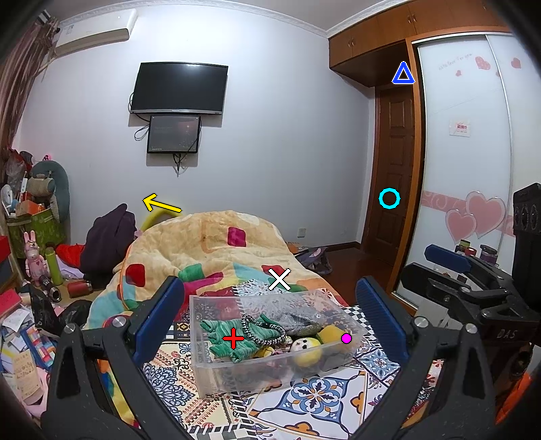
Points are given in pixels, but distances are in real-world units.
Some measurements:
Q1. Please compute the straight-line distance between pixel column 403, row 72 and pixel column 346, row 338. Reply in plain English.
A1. Somewhere around 2.32 m.

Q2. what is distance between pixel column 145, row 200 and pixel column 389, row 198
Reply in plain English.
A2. Approximately 2.34 m.

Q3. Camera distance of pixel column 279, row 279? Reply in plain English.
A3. About 0.69 m from the camera.

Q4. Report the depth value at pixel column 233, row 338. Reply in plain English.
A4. Close to 0.23 m.

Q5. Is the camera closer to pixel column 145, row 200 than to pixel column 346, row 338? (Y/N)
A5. N.

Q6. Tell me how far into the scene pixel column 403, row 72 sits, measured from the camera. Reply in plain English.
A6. Depth: 1.36 m.

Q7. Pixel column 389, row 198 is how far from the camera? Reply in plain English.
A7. About 1.99 m.

